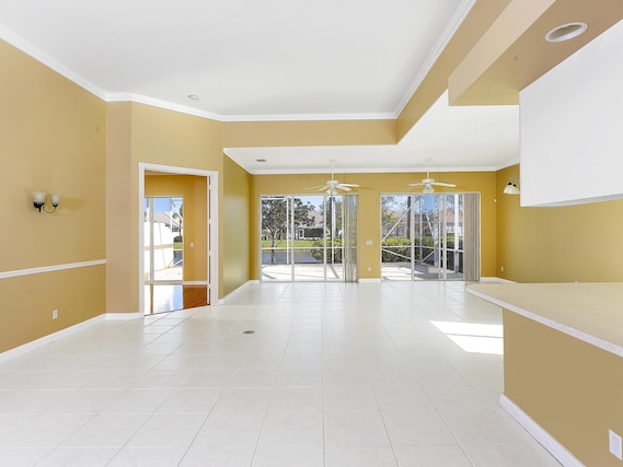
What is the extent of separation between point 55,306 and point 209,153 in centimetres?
318

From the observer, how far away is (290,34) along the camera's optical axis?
11.8 ft

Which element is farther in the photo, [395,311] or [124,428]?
[395,311]

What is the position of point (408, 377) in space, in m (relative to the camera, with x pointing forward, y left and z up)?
(3.02, -0.87, -1.28)

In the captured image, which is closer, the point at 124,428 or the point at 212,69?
the point at 124,428

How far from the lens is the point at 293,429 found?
2270 mm

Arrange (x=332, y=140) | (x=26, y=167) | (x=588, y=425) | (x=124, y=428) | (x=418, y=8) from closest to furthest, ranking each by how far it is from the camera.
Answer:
1. (x=588, y=425)
2. (x=124, y=428)
3. (x=418, y=8)
4. (x=26, y=167)
5. (x=332, y=140)

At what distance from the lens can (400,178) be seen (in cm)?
873

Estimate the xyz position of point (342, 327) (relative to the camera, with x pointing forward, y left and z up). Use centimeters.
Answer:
(464, -42, -127)

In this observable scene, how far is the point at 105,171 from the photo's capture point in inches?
203

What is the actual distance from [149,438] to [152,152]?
4294 millimetres

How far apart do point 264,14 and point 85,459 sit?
3701mm

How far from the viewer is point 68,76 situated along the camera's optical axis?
4428 millimetres

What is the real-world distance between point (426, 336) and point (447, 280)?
16.7 feet

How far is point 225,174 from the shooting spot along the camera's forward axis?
252 inches

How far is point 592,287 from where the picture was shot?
92.7 inches

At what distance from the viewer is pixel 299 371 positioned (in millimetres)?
3207

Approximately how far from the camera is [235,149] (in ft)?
20.6

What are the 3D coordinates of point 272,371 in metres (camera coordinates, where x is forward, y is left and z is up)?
(3.22, 0.36, -1.29)

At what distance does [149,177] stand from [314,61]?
6432 millimetres

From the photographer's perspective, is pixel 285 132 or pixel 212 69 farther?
pixel 285 132

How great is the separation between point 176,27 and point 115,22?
1.89 ft

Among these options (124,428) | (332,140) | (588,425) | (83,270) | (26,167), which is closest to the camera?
(588,425)
